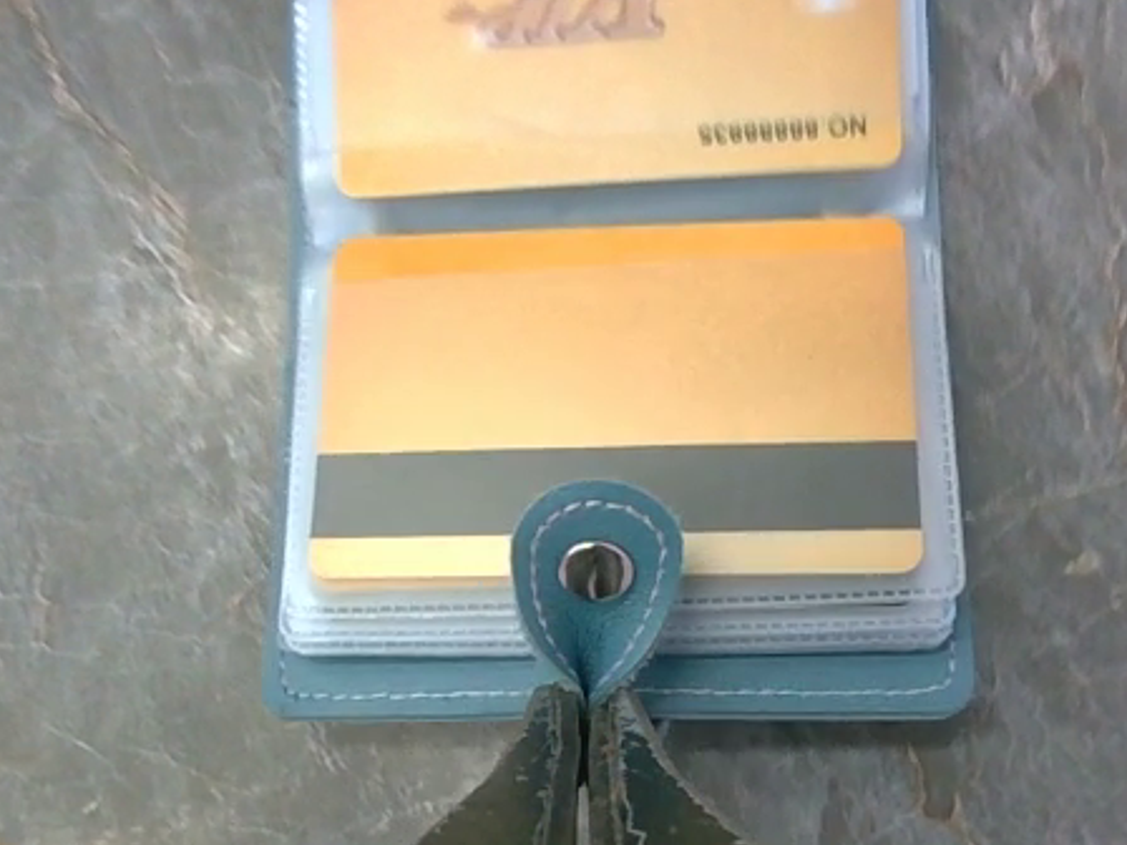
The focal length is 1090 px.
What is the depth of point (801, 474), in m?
0.15
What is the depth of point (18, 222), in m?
0.18
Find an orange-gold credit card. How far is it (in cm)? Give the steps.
Position in the image: (511, 79)
Edges: (333, 88), (904, 88)
Apparent size = 904 - 333 = 571 px
Physical size: about 8.5 cm
Depth = focal length * physical size / apparent size = 1090 * 8.5 / 571 = 16.2 cm
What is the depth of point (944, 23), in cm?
17.2
